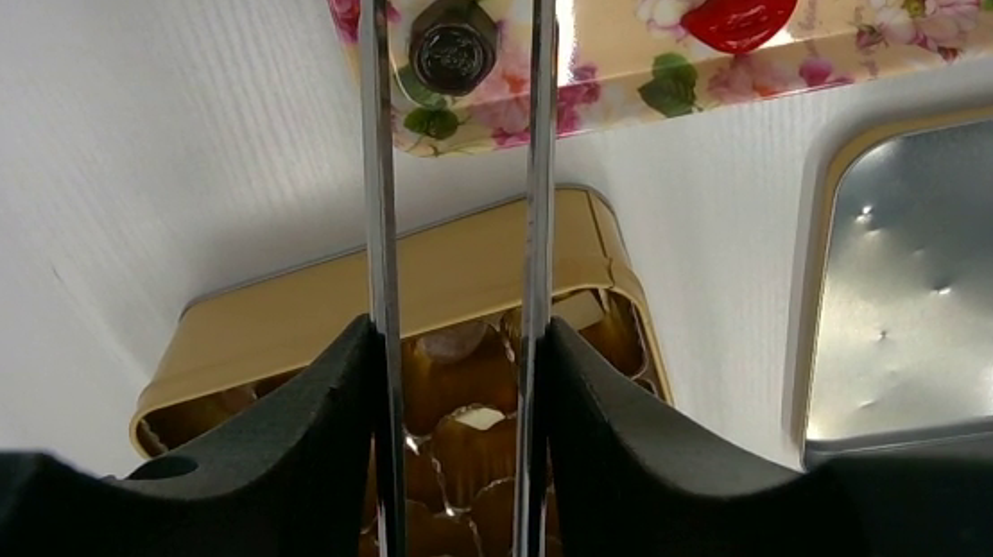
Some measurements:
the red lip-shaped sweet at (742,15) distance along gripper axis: 10.3cm
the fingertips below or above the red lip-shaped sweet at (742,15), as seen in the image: below
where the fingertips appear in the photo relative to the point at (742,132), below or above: below
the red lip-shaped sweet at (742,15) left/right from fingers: right 8.3cm
